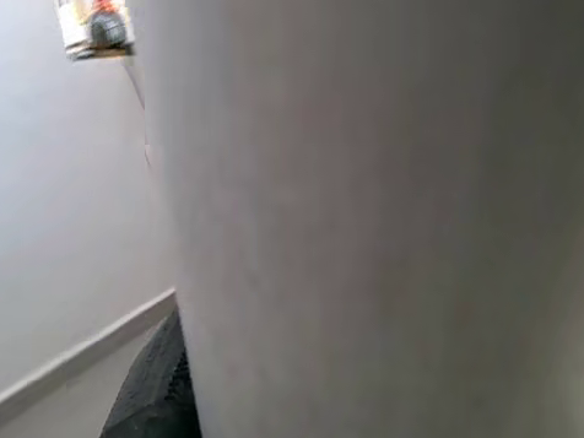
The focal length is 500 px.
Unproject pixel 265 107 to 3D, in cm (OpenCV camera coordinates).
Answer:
(-0.2, -1.1, 4.7)

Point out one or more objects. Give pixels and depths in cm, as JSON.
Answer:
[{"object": "leg", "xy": [401, 192], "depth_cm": 4.7}]

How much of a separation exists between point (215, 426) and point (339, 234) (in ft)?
0.099

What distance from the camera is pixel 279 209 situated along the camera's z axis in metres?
0.051

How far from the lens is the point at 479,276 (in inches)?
1.98

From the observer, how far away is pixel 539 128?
0.044 meters

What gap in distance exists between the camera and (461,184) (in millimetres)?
46

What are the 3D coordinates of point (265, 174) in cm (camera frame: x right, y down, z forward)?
(-0.3, -0.4, 5.0)

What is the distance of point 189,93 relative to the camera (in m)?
0.051

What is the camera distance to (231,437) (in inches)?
2.39

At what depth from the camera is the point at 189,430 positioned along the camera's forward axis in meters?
0.064

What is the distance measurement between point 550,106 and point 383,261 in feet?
0.069

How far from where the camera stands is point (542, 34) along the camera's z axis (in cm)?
4.1

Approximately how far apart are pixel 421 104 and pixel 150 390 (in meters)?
0.050
